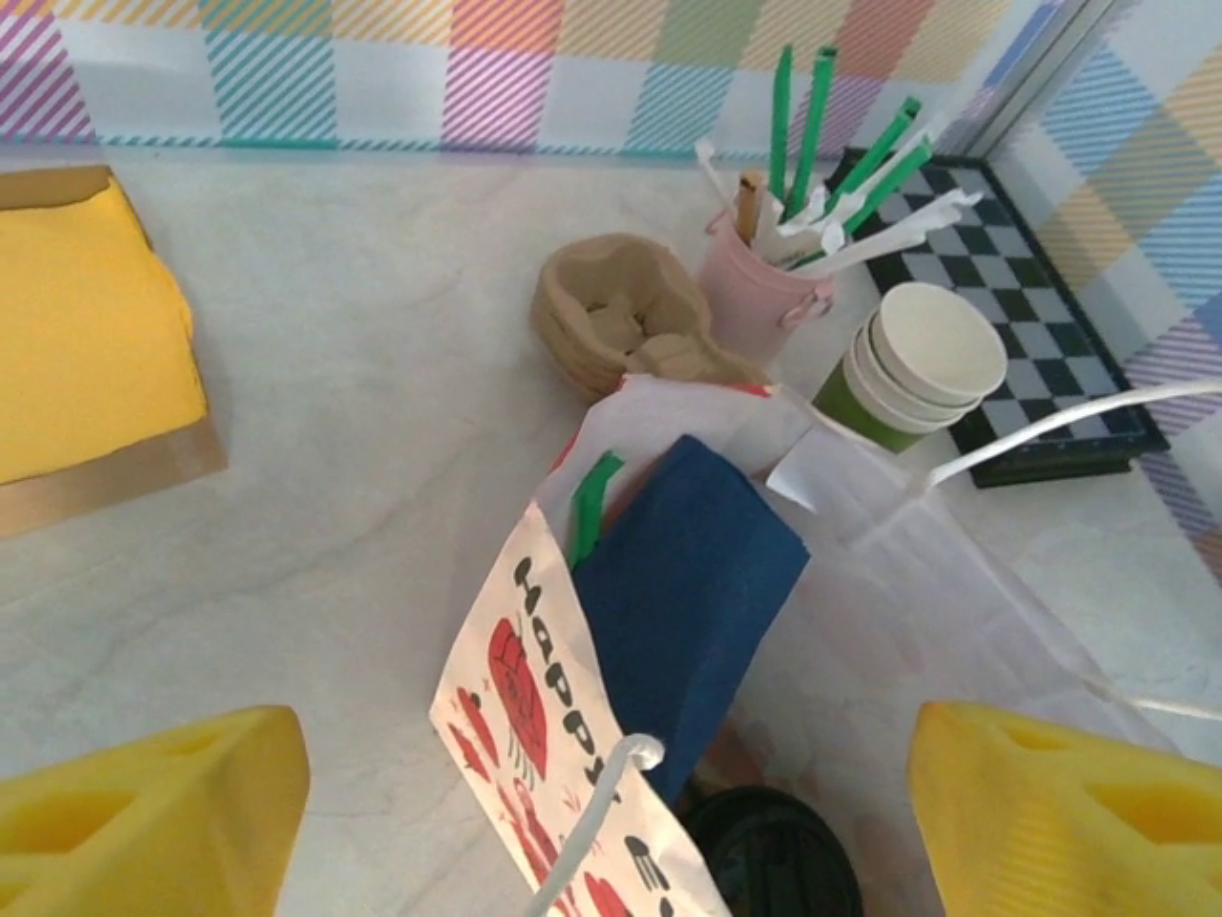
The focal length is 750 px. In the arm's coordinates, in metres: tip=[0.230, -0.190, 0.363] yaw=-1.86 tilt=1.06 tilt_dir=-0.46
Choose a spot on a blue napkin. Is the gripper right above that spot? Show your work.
Blue napkin: pixel (692, 574)
Spot straight below the gripper: (406, 898)
Gap right in the picture ≈ 0.078 m
Gap up in the picture ≈ 0.096 m
Picture right, in the arm's axes = (cos(yaw), sin(yaw)) = (cos(-1.86), sin(-1.86)) = (-0.285, -0.958)
Picture up, in the arm's axes = (-sin(yaw), cos(yaw)) = (0.958, -0.285)
Move = gap right × picture right + gap up × picture up = 0.078 × (-0.285, -0.958) + 0.096 × (0.958, -0.285) = (0.070, -0.102) m
New position = tip + move = (0.230, -0.190) + (0.070, -0.102) = (0.300, -0.292) m
Length of the move = √(0.070² + (-0.102)²) = 0.124 m
Lined up (within 0.02 m)? 0.124 ≥ 0.02, so no
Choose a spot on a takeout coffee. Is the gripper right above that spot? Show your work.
Takeout coffee: pixel (774, 856)
Spot straight below the gripper: (406, 898)
Gap right in the picture ≈ 0.135 m
Gap up in the picture ≈ 0.010 m
Picture right, in the arm's axes = (cos(yaw), sin(yaw)) = (cos(-1.86), sin(-1.86)) = (-0.285, -0.958)
Picture up, in the arm's axes = (-sin(yaw), cos(yaw)) = (0.958, -0.285)
Move = gap right × picture right + gap up × picture up = 0.135 × (-0.285, -0.958) + 0.010 × (0.958, -0.285) = (-0.029, -0.132) m
New position = tip + move = (0.230, -0.190) + (-0.029, -0.132) = (0.201, -0.322) m
Length of the move = √((-0.029)² + (-0.132)²) = 0.135 m
Lined up (within 0.02 m)? 0.135 ≥ 0.02, so no
